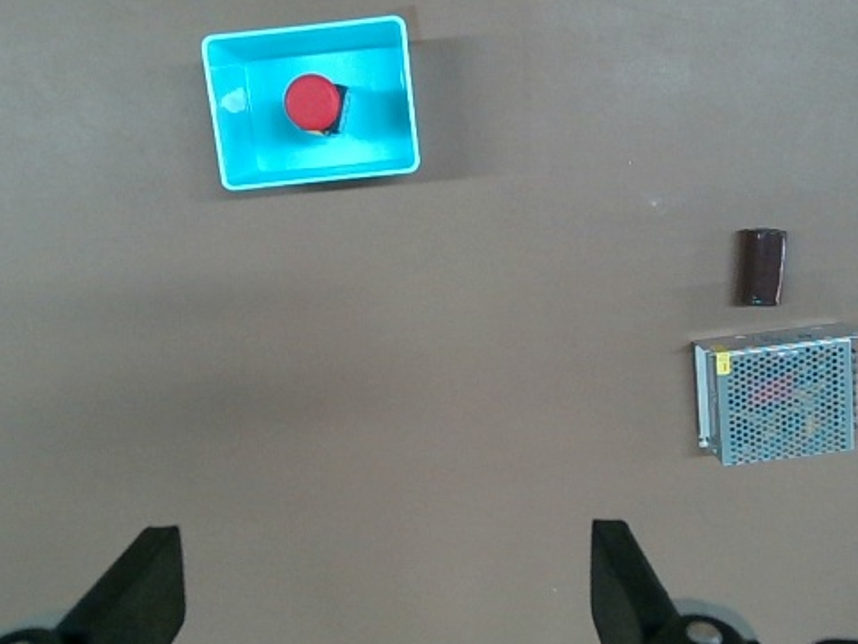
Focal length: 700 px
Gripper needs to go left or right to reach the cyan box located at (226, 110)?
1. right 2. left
2. left

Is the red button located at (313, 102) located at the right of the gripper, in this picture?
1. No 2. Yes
1. No

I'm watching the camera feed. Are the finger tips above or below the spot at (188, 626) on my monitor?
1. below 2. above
2. above

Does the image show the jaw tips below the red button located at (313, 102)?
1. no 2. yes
2. yes

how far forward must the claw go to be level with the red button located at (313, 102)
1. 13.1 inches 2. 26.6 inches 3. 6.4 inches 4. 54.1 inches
1. 13.1 inches

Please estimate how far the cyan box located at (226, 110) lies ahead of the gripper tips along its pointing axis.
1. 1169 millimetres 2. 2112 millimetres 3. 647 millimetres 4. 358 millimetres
4. 358 millimetres

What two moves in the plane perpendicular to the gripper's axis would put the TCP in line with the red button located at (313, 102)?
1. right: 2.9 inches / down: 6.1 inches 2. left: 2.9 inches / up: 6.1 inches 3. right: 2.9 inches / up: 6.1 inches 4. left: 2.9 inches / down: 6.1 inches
2. left: 2.9 inches / up: 6.1 inches

